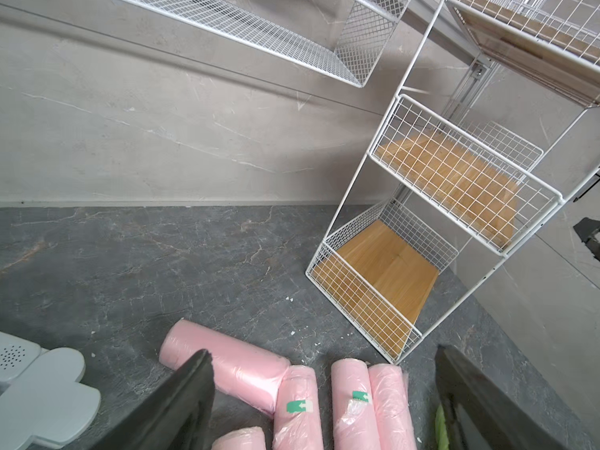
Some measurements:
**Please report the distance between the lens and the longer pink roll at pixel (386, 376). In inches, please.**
Roughly 13.5 inches.

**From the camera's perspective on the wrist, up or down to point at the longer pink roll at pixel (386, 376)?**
Down.

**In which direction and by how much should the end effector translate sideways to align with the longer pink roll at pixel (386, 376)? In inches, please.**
Right by 3.1 inches.

